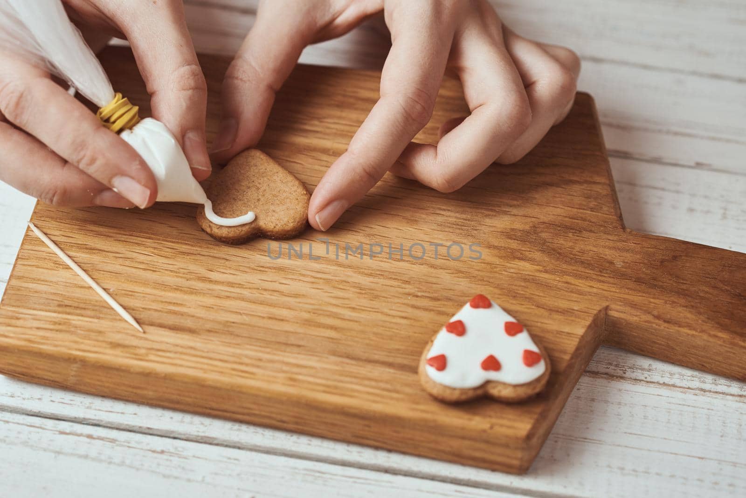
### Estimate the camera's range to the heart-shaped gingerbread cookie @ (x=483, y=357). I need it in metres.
0.314 m

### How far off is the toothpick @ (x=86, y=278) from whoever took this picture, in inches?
13.2 in

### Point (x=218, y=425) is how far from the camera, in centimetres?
32.7 cm

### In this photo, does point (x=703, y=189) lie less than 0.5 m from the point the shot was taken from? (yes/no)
yes

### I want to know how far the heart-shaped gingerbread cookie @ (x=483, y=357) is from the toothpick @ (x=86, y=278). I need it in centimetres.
13.4 cm

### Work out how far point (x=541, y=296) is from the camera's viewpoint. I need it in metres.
0.341 m

